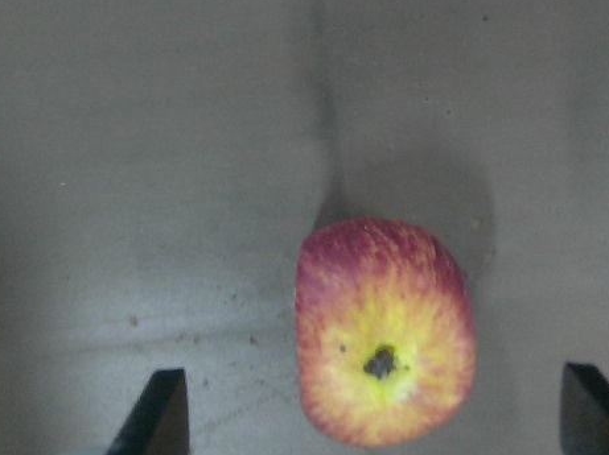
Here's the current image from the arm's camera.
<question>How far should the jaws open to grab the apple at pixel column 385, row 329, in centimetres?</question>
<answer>5.3 centimetres</answer>
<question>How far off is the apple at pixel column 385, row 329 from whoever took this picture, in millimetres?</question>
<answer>180 millimetres</answer>
